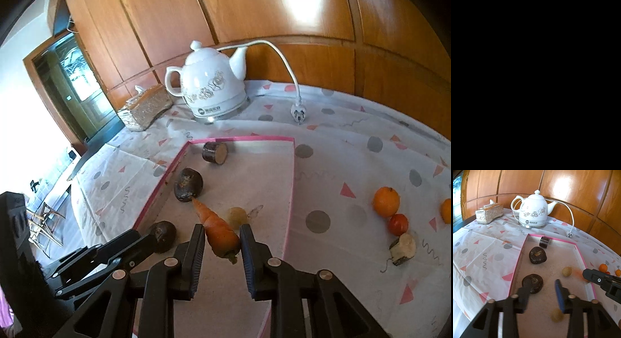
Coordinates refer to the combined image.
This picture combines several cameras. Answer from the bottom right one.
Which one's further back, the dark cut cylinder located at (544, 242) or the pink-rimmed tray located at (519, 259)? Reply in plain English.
Of the dark cut cylinder located at (544, 242) and the pink-rimmed tray located at (519, 259), the one sitting further away is the dark cut cylinder.
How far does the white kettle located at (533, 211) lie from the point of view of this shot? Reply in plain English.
From the viewpoint of this photo, the white kettle located at (533, 211) is 0.319 metres away.
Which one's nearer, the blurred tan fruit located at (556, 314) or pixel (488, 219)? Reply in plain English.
Comparing the blurred tan fruit located at (556, 314) and pixel (488, 219), the smaller distance from the camera belongs to the blurred tan fruit located at (556, 314).
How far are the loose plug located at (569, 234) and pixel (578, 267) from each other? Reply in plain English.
The actual distance between the loose plug located at (569, 234) and pixel (578, 267) is close to 0.203 metres.
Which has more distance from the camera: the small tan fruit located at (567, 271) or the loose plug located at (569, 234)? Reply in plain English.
Checking the loose plug located at (569, 234) against the small tan fruit located at (567, 271), the farther from the camera turns out to be the loose plug.
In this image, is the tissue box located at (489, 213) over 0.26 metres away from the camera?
yes
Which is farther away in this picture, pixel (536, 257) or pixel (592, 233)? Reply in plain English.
Of pixel (536, 257) and pixel (592, 233), the camera is farther from pixel (592, 233).
